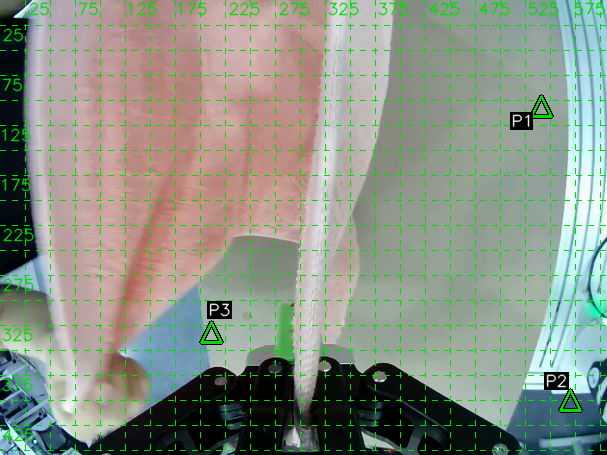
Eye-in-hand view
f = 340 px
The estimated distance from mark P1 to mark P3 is 27in.
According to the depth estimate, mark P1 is 14in from the camera.
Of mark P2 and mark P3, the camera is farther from mark P2.
